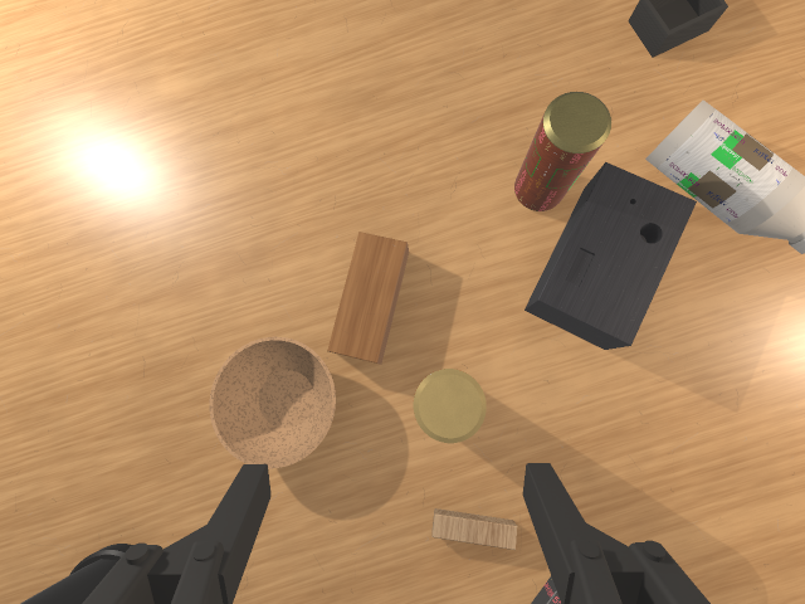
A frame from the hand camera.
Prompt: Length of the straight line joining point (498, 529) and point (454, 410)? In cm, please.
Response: 16.7

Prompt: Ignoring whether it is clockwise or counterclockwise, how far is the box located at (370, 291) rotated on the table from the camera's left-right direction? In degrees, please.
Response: 76

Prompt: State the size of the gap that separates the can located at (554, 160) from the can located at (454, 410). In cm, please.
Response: 19.1

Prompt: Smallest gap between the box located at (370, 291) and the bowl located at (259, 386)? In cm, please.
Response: 0.9

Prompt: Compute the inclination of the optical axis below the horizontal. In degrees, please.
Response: 80

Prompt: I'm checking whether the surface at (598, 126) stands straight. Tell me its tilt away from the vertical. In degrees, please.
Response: 89

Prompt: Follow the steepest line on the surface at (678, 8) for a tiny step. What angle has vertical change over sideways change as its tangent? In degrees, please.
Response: 1

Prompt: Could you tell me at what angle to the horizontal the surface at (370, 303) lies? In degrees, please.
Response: 0

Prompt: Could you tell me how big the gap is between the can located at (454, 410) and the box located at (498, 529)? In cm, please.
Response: 7.9

